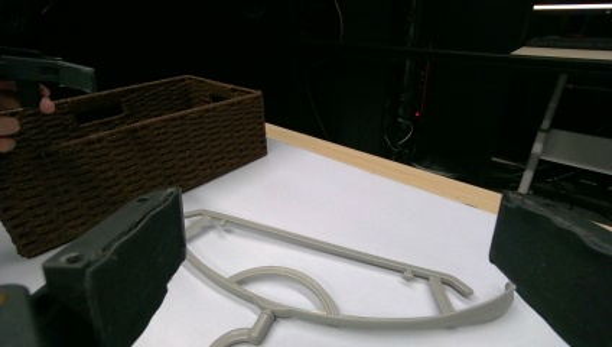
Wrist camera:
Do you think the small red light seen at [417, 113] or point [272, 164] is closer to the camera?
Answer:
Point [272, 164] is closer to the camera.
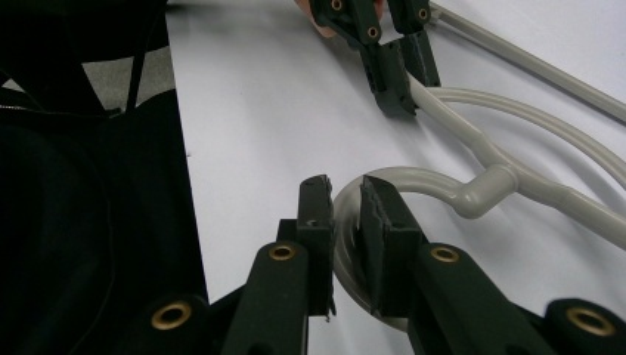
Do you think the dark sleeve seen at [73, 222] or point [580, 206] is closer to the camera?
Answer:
Point [580, 206] is closer to the camera.
